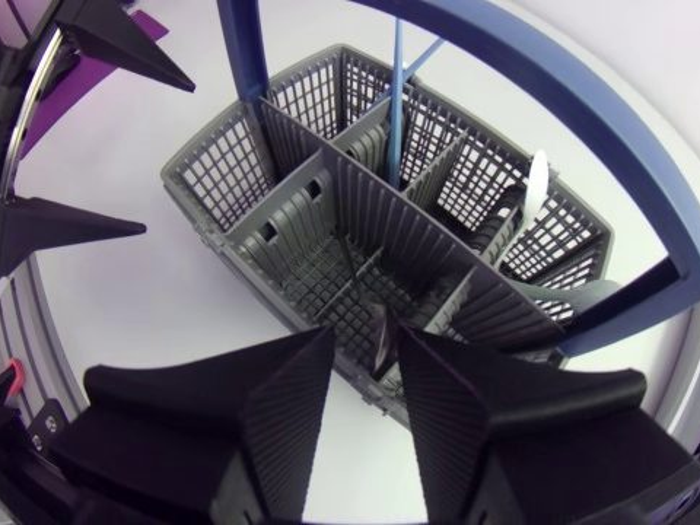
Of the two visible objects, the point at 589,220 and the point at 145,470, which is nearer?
the point at 145,470

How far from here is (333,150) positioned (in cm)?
17.8

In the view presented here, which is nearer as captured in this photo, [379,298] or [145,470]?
[145,470]

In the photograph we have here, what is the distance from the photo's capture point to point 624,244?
0.883 ft

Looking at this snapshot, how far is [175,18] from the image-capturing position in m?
0.426

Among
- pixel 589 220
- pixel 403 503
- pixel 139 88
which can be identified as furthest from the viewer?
pixel 139 88

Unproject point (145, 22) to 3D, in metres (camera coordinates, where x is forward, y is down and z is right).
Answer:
(0.432, -0.464, -0.419)

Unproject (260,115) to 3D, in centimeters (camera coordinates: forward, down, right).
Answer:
(19.6, -9.4, -6.0)

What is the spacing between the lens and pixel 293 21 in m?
0.392

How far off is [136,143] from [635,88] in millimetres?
809

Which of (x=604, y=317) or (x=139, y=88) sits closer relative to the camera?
(x=604, y=317)

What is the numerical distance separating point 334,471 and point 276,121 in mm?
248

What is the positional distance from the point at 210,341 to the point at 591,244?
286 mm

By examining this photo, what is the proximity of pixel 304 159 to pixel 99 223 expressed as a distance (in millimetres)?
131

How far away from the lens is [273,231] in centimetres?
20.3

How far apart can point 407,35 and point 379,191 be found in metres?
0.342

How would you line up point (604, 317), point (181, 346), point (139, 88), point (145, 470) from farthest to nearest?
1. point (139, 88)
2. point (181, 346)
3. point (604, 317)
4. point (145, 470)

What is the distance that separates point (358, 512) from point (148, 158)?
15.66 inches

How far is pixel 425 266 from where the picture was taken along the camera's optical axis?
0.657 ft

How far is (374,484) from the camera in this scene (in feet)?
0.685

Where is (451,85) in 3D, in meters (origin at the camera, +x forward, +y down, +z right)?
(0.339, -0.209, 0.118)

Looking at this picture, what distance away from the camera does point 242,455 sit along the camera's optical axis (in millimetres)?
39

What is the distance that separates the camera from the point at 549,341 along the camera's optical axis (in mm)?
145
